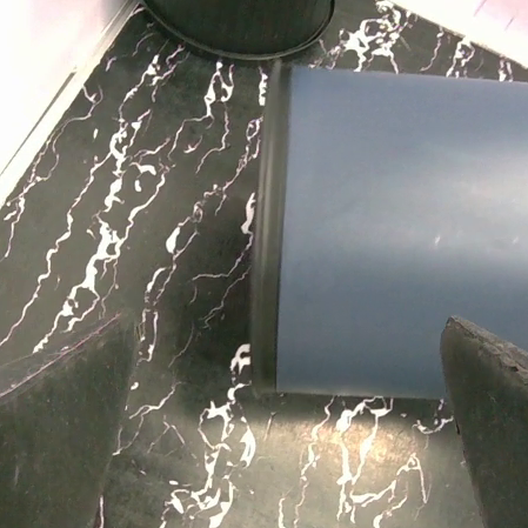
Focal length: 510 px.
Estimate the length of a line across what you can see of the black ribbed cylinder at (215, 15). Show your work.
Actual size ~ 20.0 cm
Opposite edges: (152, 15), (331, 15)
Size in pixels = 331 - 152 = 179 px
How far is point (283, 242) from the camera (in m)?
0.26
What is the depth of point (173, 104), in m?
0.52
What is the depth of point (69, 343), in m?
0.11
